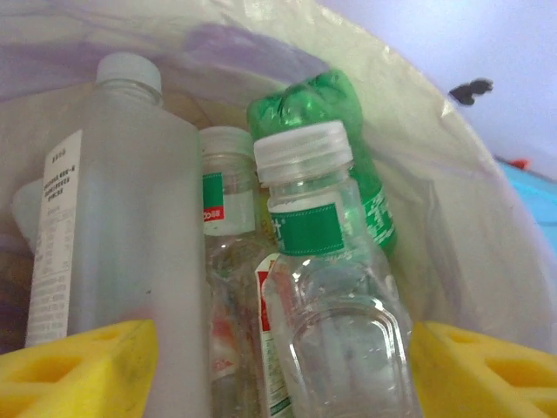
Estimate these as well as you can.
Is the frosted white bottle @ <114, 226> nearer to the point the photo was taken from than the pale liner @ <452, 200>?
Yes
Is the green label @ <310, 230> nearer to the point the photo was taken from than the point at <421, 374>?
No
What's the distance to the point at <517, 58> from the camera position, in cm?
About 29.3 cm.
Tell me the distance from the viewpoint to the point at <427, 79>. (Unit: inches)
Depth: 7.0 in.
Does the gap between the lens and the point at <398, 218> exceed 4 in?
Yes
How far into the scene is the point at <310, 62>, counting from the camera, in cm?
Maybe 19.6 cm.
